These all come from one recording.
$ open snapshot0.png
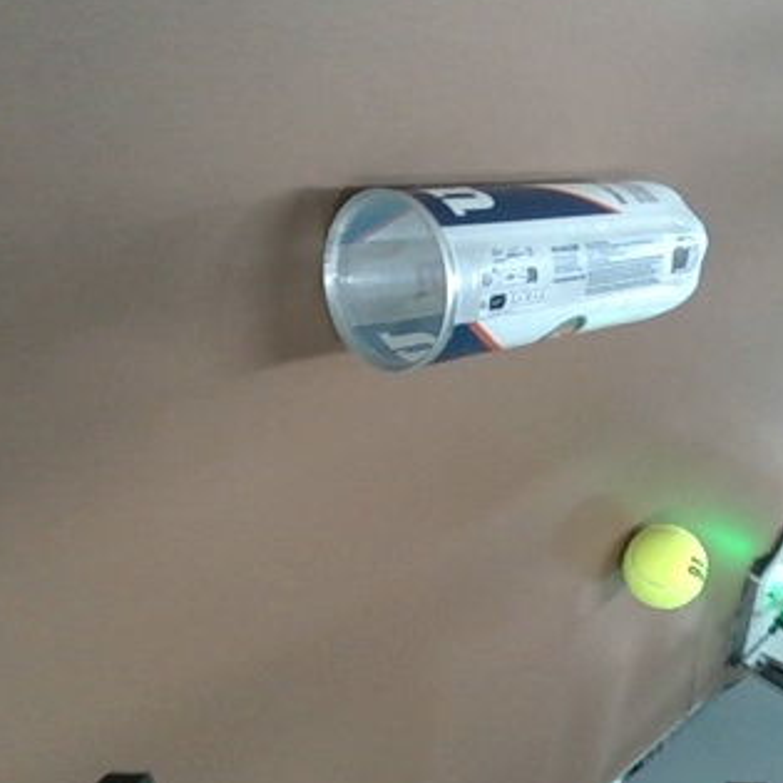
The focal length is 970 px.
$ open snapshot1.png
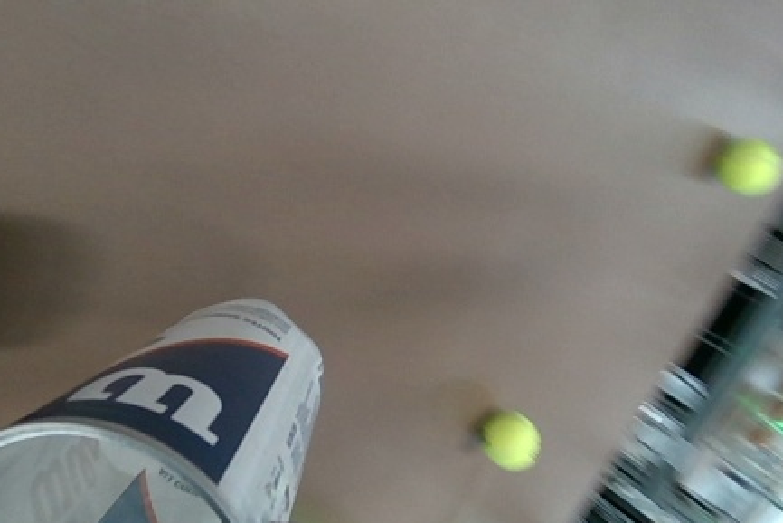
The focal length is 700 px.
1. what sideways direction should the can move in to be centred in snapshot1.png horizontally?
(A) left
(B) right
(B) right
